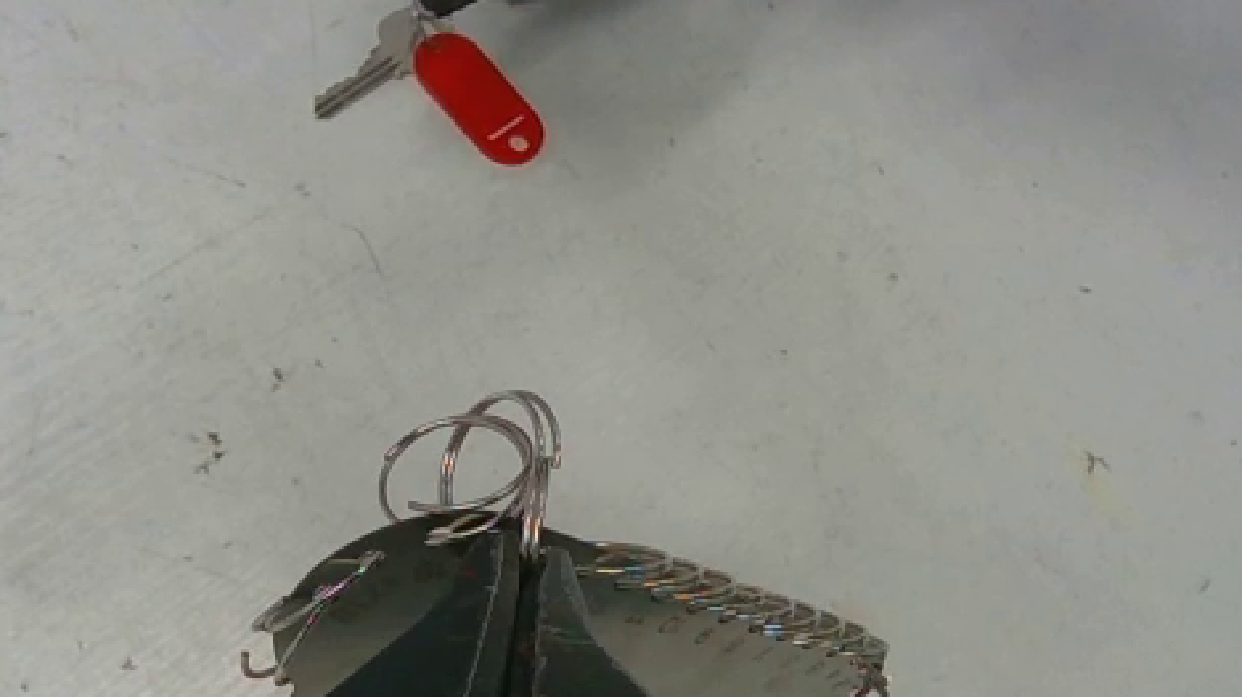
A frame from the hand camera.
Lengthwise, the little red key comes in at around 2 in.
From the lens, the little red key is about 12 in away.
